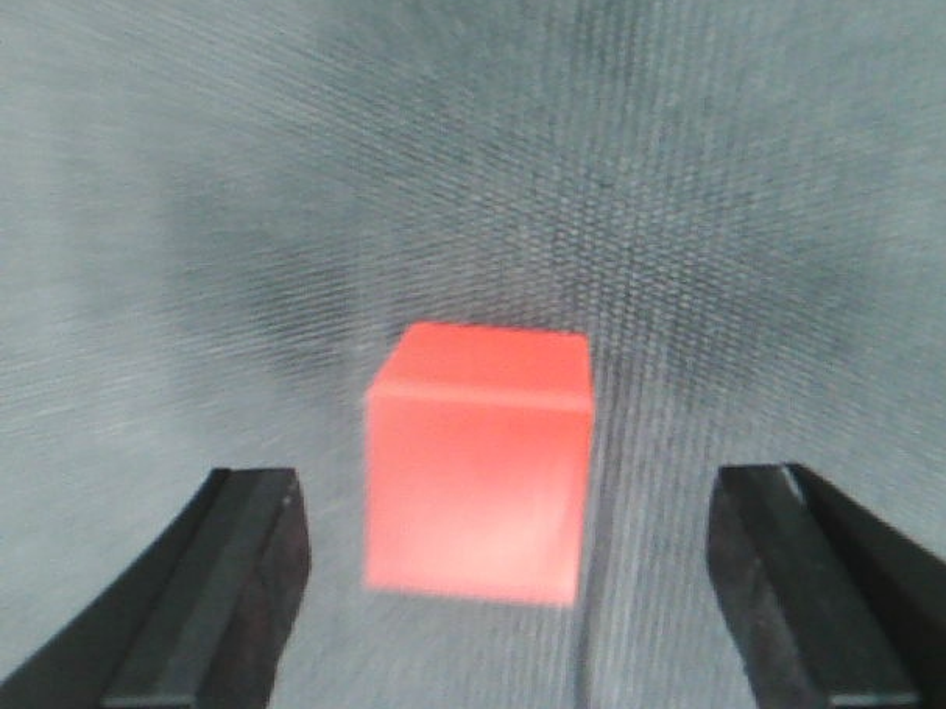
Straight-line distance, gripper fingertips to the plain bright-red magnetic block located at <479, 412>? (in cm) About 1.7 cm.
